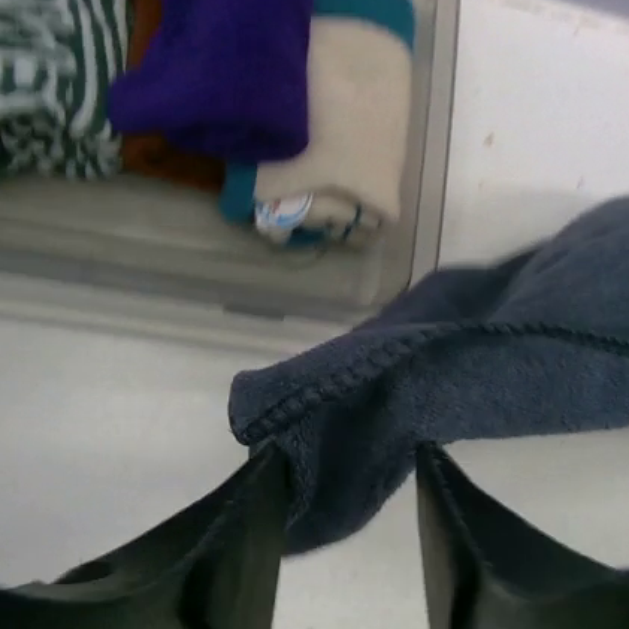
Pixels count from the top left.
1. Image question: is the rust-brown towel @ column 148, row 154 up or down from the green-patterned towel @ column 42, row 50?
Down
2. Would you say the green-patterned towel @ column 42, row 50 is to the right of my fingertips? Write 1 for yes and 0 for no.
0
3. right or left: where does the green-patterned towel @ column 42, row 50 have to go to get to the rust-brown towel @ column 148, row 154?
Right
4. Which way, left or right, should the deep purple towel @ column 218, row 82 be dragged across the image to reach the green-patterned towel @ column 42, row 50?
Left
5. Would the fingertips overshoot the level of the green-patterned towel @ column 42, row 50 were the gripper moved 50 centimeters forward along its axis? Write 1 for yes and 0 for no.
1
